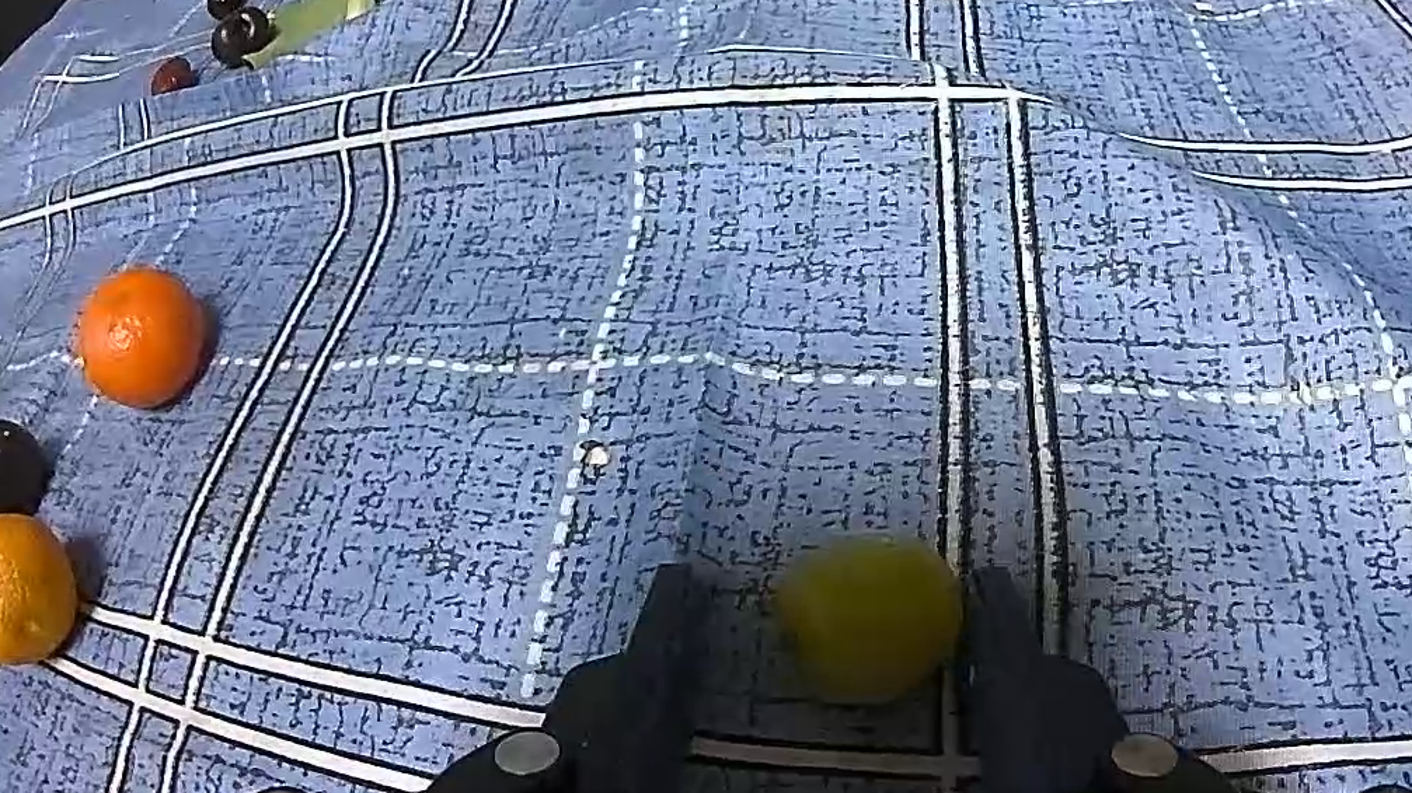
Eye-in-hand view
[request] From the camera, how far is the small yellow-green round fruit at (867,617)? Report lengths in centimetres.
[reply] 11.0 cm, roughly.
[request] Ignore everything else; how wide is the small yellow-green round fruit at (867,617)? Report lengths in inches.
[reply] It measures about 1.0 in.
